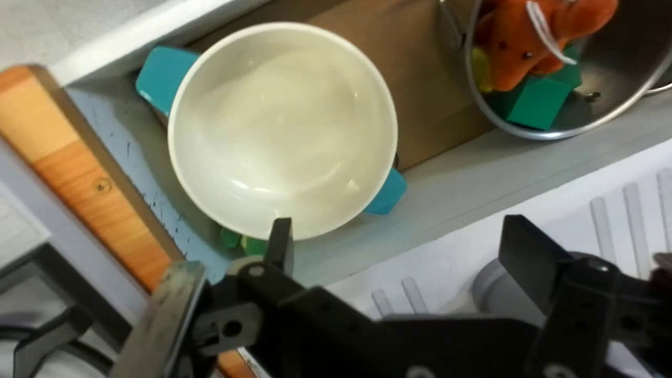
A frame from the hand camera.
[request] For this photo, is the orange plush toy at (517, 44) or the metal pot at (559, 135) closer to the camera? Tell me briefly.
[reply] The nearer one is the orange plush toy.
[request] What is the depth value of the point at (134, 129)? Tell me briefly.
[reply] Estimated at 0.220 m.
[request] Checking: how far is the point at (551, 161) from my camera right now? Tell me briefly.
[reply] About 0.227 m.
